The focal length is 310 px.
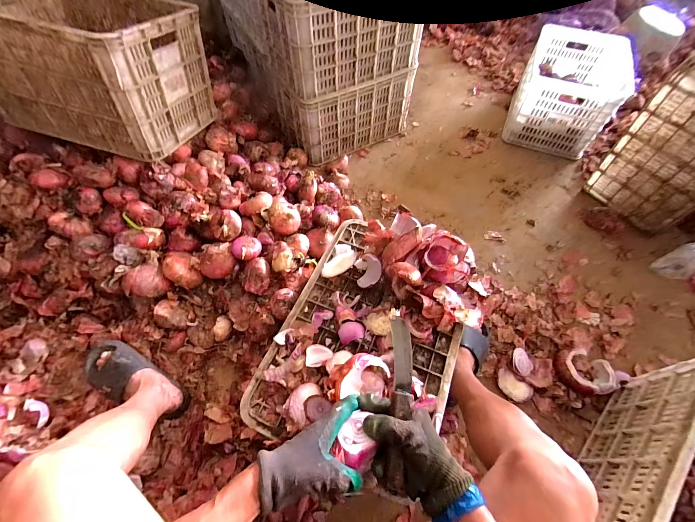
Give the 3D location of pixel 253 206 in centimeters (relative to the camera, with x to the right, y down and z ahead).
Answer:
(-29.6, -17.3, 96.9)

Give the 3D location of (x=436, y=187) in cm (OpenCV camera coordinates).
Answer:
(36.7, -30.3, 126.7)

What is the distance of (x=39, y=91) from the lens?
31.04 inches

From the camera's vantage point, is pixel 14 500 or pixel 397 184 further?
pixel 397 184

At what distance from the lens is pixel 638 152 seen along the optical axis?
1.01 meters

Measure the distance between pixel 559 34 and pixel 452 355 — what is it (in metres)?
1.75

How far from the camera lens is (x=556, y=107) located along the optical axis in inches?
49.79

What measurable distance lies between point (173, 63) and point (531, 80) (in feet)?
4.37

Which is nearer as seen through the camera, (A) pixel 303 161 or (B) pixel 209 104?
(B) pixel 209 104

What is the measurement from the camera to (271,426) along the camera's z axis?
538 mm

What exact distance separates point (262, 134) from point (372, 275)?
96.3 centimetres

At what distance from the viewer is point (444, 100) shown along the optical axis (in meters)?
1.57

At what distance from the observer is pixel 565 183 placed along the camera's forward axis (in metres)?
1.28

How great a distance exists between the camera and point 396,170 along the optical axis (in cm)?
130.8

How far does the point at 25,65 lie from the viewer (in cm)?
74.2

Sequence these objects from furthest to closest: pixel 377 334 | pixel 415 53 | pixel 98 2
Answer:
pixel 415 53, pixel 98 2, pixel 377 334

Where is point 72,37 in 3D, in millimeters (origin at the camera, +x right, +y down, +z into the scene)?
(-573, -466, 639)

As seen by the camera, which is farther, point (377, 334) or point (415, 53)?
point (415, 53)

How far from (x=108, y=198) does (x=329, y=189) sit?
0.67 meters

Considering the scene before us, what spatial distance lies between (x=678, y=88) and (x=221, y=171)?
1378mm

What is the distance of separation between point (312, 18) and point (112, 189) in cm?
76.7

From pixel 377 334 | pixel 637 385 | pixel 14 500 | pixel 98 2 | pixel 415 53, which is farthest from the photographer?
pixel 415 53

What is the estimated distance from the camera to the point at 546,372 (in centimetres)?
84.2
